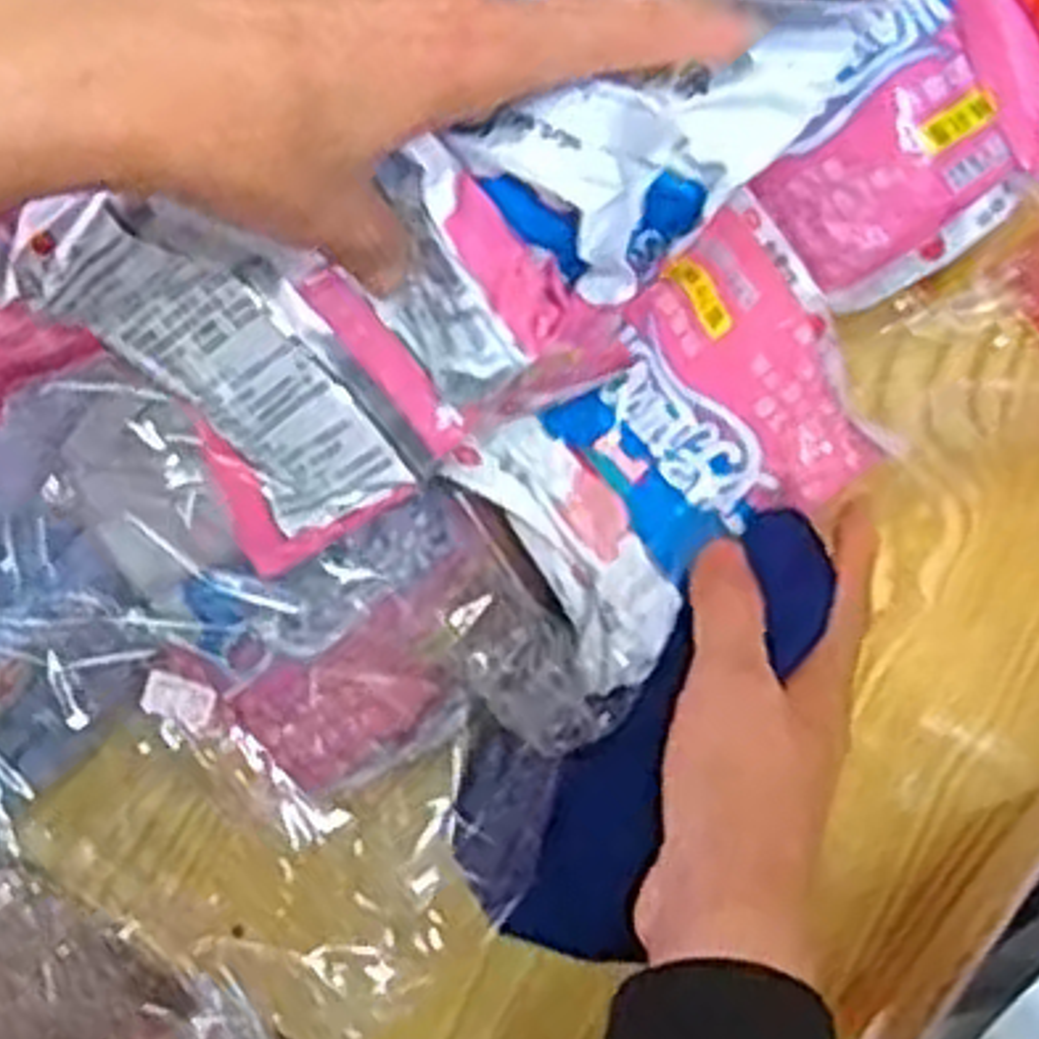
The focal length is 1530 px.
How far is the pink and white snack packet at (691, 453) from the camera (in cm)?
50.3
